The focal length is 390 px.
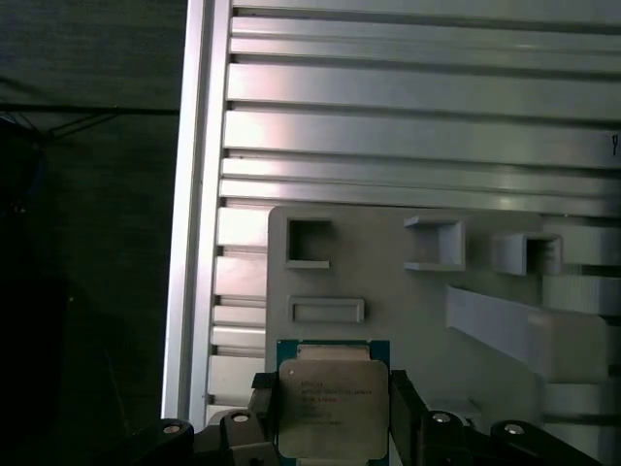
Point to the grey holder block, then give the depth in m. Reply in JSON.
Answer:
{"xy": [490, 319], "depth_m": 0.231}

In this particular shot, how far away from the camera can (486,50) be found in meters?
0.316

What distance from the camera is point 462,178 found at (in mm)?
313

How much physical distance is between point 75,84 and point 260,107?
1188 mm

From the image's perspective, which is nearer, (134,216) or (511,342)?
(511,342)

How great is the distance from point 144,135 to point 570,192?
3.798 feet

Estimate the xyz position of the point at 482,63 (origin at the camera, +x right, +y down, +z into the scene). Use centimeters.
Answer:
(14.4, -14.3, 31.5)

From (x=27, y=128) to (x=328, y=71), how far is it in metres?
1.077

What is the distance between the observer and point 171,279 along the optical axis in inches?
12.26

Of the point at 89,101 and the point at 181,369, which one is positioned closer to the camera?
the point at 181,369

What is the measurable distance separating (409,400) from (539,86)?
0.301 meters

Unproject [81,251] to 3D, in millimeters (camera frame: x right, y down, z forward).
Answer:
(-693, 45, 1164)

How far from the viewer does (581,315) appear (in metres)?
0.167

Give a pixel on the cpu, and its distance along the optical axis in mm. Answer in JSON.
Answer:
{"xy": [330, 409], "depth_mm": 148}

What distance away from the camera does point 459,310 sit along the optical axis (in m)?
0.280

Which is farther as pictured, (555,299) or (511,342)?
(555,299)

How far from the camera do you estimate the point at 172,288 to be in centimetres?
31.1

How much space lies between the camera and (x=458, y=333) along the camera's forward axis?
301mm

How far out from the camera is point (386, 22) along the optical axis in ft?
1.047
